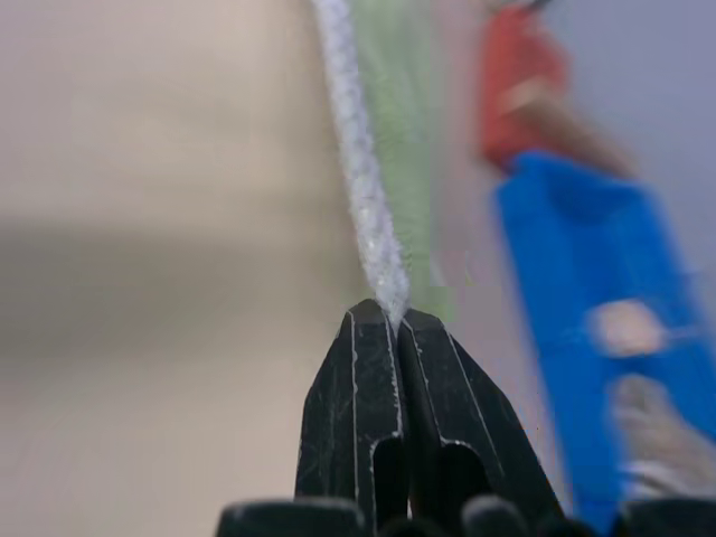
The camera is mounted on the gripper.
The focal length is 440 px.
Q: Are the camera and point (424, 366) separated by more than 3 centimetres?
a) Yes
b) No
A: a
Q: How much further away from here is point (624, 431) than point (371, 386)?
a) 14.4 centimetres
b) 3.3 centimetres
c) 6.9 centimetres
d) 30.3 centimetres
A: d
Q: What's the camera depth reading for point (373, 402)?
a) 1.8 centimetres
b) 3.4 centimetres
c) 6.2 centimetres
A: c
